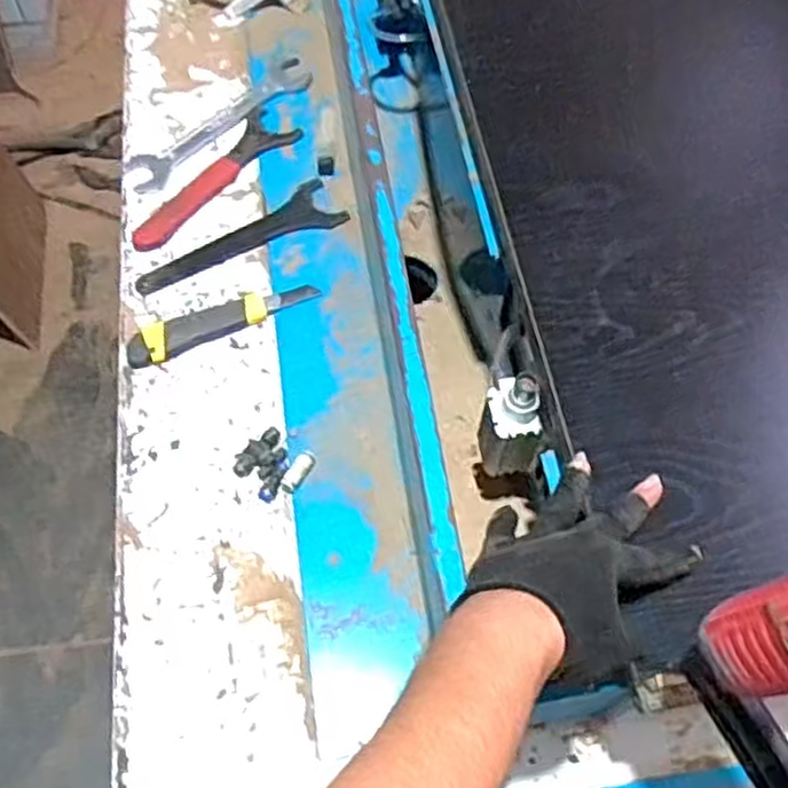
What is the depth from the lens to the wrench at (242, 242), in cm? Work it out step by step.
Opposite edges: (135, 287), (346, 211)
Real span across the line of sight ≈ 24.5 cm
Span in the image = √((346 − 135)² + (287 − 211)²) = 224 px
Focal length ≈ 830 px
Depth = focal length × real span / span in the image = 830 × 24.5 / 224 = 90.8 cm
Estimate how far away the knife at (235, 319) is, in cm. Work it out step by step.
Opposite edges: (126, 360), (313, 286)
Real span across the line of sight ≈ 20.5 cm
Span in the image = √((313 − 126)² + (360 − 286)²) = 201 px
Depth = focal length × real span / span in the image = 830 × 20.5 / 201 = 84.7 cm
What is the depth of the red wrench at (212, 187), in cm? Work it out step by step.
Opposite edges: (139, 251), (298, 129)
Real span across the line of sight ≈ 23.0 cm
Span in the image = √((298 − 139)² + (251 − 129)²) = 200 px
Depth = focal length × real span / span in the image = 830 × 23.0 / 200 = 95.5 cm
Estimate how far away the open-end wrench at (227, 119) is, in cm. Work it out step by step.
Opposite edges: (130, 183), (305, 67)
Real span across the line of sight ≈ 25.3 cm
Span in the image = √((305 − 130)² + (183 − 67)²) = 210 px
Depth = focal length × real span / span in the image = 830 × 25.3 / 210 = 100.0 cm
